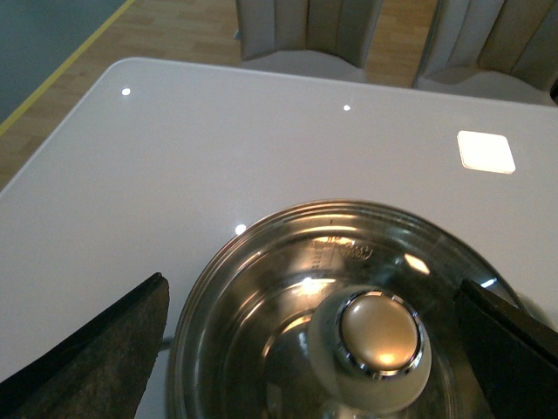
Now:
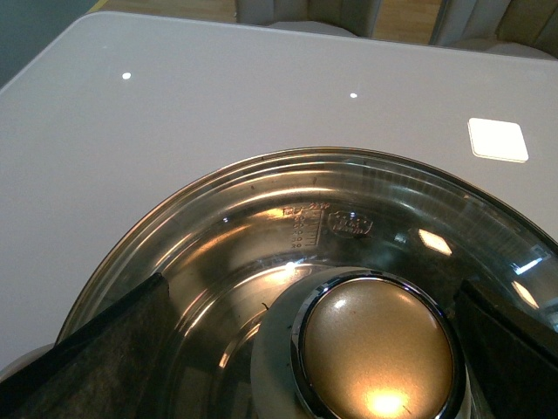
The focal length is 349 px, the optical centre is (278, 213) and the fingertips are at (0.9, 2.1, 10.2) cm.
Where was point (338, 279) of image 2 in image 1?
[355, 294]
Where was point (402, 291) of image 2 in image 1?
[391, 301]
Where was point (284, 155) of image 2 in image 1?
[310, 205]
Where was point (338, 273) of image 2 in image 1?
[355, 291]
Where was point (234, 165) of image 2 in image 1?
[276, 213]
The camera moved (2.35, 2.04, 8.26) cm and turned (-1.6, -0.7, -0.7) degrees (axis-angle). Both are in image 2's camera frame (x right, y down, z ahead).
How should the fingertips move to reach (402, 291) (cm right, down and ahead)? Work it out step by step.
Match in image 1: (391, 301)
Lens distortion: small
Without the rotation = (391, 301) rotated by (1.6, 0.7, 0.7) degrees = (394, 292)
Disparity in x = 394 - 402 = -8 px, too small to triangulate
Estimated depth: about 9.5 cm
Right of the camera = (x - centre x) * depth / focal length = (402 - 278) * 9.5 / 349 = 3.4 cm
Down from the camera = (y - centre y) * depth / focal length = (291 - 213) * 9.5 / 349 = 2.1 cm
Offset = (right, down, depth) - fingertips = (3.4, 2.1, 9.5) - (0.9, 2.1, 10.2) = (2.5, 0.0, -0.7) cm
Between the fingers? maybe
